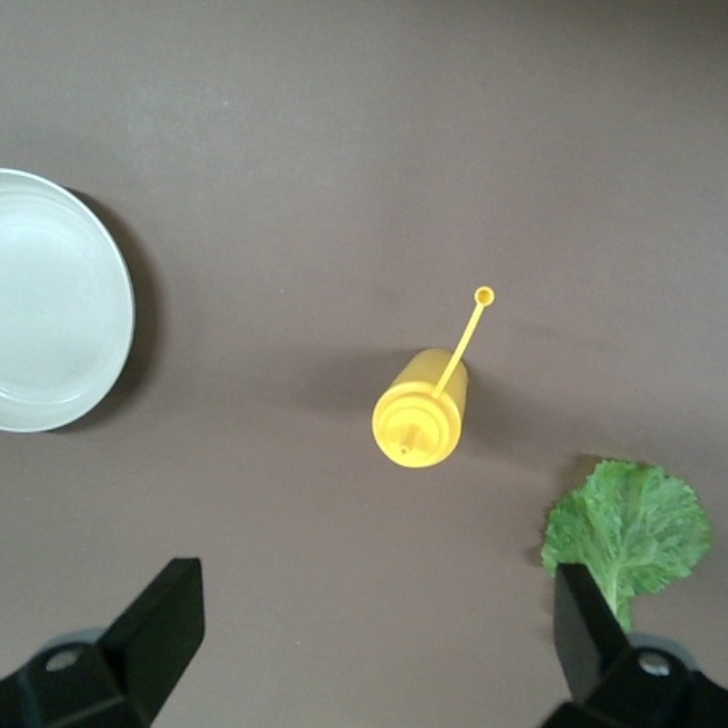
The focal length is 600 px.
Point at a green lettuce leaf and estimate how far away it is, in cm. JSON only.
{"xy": [635, 525], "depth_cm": 44.2}
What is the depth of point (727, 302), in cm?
42.9
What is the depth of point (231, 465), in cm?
48.4
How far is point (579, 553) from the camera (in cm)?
45.4
